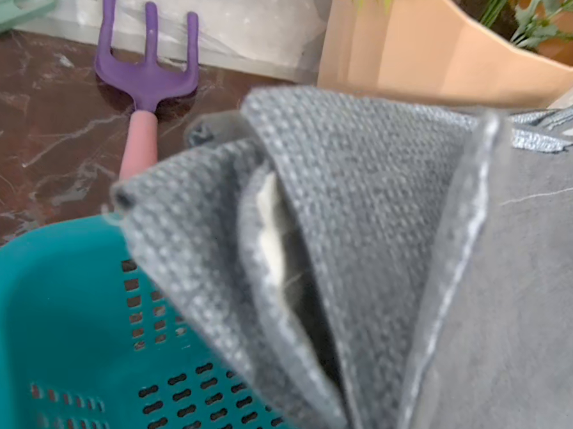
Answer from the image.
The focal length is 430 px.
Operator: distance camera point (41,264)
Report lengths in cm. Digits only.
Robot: 18.9
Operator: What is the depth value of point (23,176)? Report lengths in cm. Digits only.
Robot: 31.8
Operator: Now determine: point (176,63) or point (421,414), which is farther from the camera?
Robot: point (176,63)
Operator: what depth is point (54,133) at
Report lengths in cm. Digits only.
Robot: 33.9
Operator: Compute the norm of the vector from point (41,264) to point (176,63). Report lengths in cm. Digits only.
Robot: 24.8
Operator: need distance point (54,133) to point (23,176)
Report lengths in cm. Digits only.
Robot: 3.6
